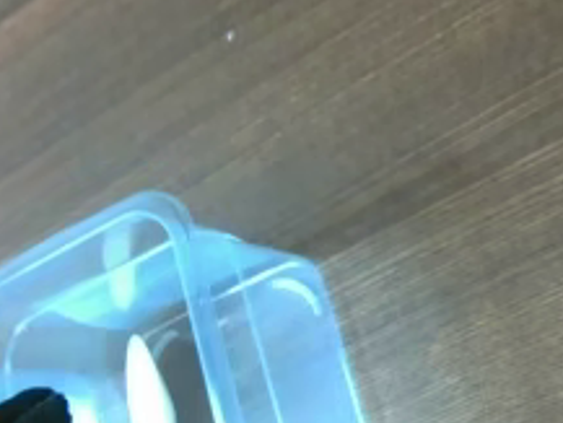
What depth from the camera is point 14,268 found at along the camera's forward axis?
33.6cm

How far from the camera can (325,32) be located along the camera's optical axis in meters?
0.40

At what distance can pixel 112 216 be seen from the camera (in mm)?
311

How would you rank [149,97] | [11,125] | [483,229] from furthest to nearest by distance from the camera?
[11,125], [149,97], [483,229]

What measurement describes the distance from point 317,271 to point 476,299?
7.6 cm

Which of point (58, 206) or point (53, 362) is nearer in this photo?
point (53, 362)

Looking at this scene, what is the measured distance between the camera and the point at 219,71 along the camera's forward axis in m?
0.43

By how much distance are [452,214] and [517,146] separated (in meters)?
0.04

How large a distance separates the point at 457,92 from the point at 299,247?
99 millimetres

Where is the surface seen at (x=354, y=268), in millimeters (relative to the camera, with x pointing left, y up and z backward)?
(-32, -24, -368)

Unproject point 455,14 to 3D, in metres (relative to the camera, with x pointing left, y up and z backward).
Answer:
(-0.076, 0.086, -0.357)

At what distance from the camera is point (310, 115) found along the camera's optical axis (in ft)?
1.29

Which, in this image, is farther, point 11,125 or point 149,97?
point 11,125

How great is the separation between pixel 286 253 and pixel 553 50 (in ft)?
0.49

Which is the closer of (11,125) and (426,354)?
(426,354)

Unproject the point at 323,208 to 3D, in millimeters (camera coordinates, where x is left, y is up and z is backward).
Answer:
(-20, 1, -382)

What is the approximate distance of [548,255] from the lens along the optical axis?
317mm

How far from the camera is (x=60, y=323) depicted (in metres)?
0.39

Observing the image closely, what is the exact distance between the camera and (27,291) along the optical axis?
351mm

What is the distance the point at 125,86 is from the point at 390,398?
0.725ft

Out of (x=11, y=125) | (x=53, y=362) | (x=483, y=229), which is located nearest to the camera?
(x=483, y=229)

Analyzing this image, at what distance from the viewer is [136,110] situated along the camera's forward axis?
45.7cm

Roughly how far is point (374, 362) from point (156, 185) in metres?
0.15
